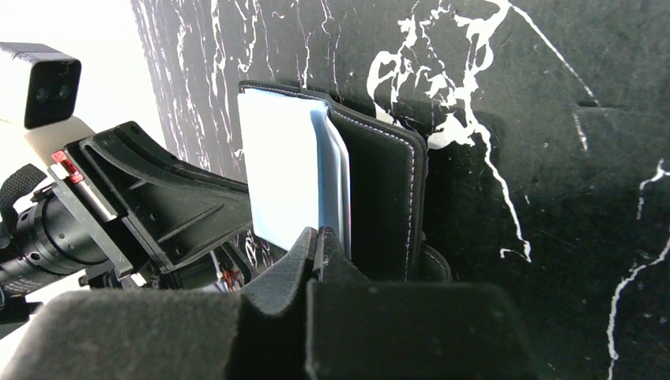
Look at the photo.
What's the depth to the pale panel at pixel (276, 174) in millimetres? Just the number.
192
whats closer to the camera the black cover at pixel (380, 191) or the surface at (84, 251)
black cover at pixel (380, 191)
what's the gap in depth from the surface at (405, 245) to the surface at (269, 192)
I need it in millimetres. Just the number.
63
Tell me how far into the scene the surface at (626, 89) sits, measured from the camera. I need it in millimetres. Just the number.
75
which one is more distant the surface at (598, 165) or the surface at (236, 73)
surface at (236, 73)
